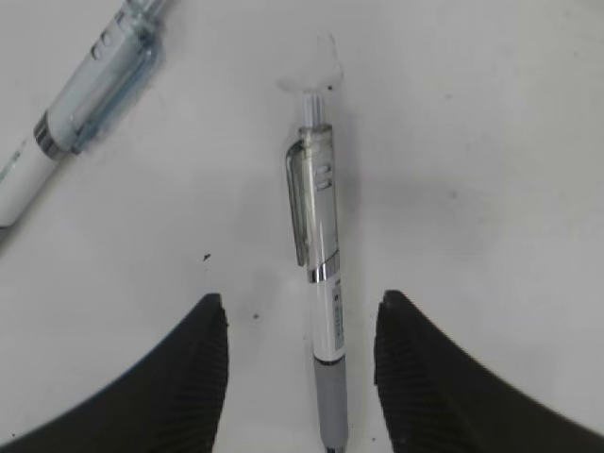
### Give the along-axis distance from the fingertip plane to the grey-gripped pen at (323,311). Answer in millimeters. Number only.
34

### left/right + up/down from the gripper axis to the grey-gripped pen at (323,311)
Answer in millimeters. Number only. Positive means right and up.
[9, -28]

